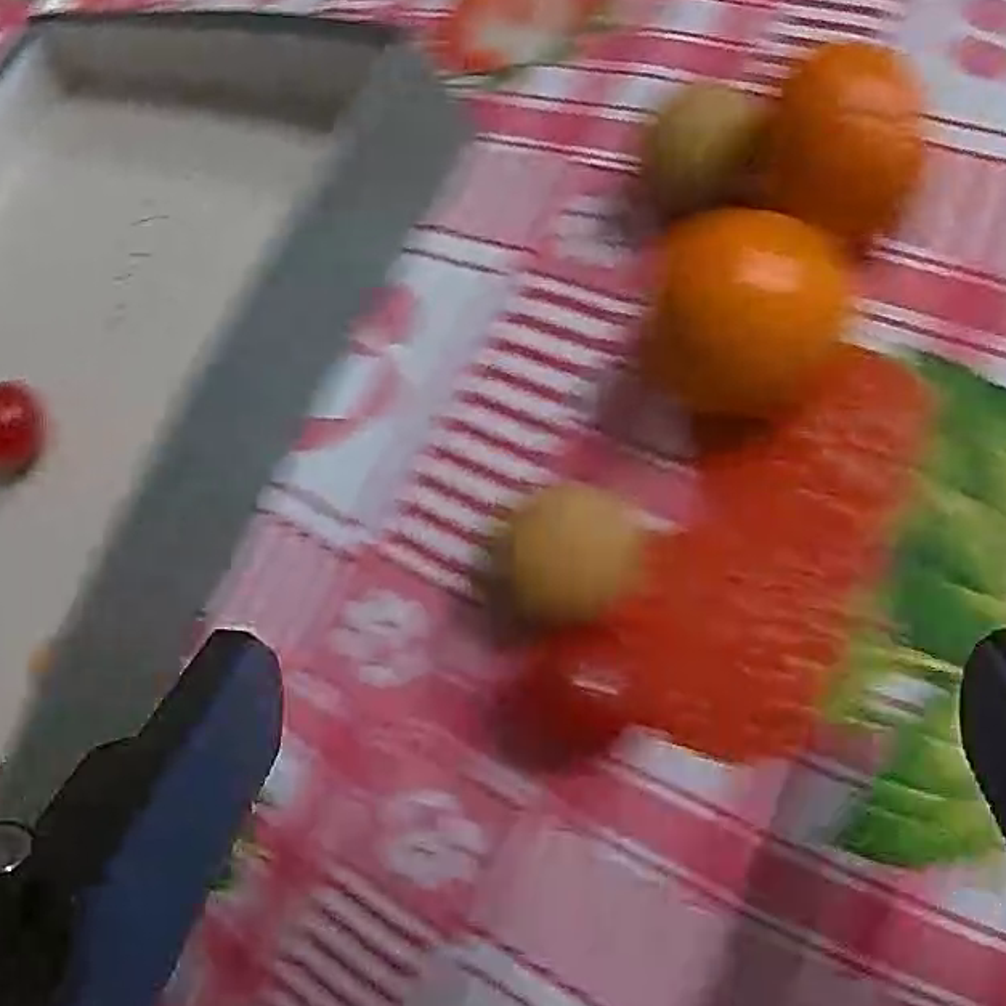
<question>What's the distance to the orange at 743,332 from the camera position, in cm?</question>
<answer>15.3 cm</answer>
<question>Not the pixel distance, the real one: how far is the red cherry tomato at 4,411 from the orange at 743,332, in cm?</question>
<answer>19.1 cm</answer>
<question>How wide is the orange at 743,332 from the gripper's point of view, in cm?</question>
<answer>3.0 cm</answer>
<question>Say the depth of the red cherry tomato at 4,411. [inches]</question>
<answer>8.7 in</answer>
